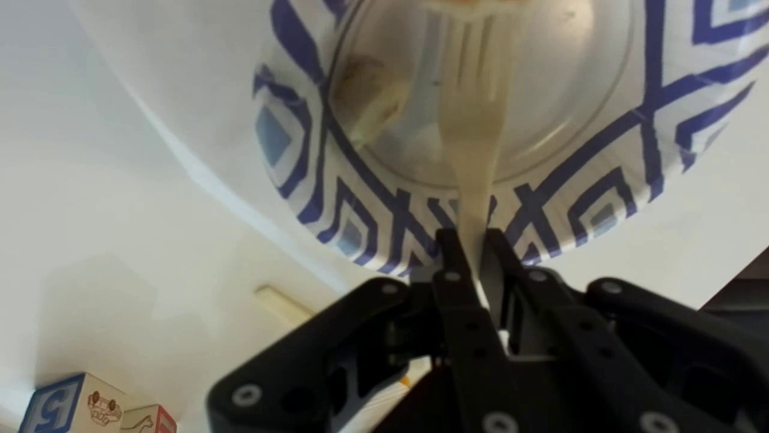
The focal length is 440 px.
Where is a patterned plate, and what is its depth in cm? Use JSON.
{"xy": [583, 184], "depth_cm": 17.5}
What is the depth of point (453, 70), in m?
0.159
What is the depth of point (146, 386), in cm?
24.5
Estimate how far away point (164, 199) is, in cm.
16.4
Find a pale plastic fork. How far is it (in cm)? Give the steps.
Pixel: (465, 62)
Edge pixels: (442, 143), (498, 147)
Size in pixels = √((498 − 442)² + (147 − 143)²) = 56 px
Actual size ≈ 2.1 cm
Distance from the camera = focal length × actual size / size in pixels = 440 × 2.1 / 56 = 16.5 cm
